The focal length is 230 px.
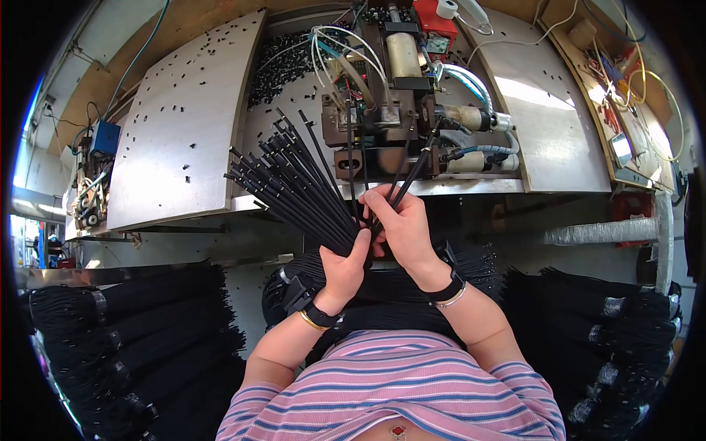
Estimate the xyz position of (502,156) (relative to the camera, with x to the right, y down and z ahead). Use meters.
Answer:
(0.196, -0.094, 0.252)

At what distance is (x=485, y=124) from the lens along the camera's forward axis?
0.851ft

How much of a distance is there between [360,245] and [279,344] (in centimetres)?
21.8

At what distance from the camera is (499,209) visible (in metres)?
0.946

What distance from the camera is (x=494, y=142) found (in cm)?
41.2

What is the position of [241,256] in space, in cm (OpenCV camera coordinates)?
(-60.0, 16.0, 104.0)

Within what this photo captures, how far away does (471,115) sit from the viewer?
10.01 inches

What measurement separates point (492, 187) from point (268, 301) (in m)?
0.594

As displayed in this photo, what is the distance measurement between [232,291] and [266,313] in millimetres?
640

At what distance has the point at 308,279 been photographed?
333 mm

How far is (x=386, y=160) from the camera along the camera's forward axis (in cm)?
27.0

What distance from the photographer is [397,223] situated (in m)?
0.262

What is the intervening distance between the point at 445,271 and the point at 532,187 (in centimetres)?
22.9

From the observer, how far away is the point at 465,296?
28.6 centimetres

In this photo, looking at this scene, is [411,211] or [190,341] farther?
[190,341]

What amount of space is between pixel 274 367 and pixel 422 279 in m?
0.275

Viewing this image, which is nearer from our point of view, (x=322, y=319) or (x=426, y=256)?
(x=426, y=256)

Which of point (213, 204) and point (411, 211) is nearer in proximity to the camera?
point (411, 211)

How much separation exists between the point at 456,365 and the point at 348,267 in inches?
7.33

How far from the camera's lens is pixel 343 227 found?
0.274m

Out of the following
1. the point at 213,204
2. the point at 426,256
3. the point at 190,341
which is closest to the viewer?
the point at 426,256

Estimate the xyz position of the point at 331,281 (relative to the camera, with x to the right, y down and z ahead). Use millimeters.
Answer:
(-39, 81, 316)

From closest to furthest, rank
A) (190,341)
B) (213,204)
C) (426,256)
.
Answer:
1. (426,256)
2. (213,204)
3. (190,341)
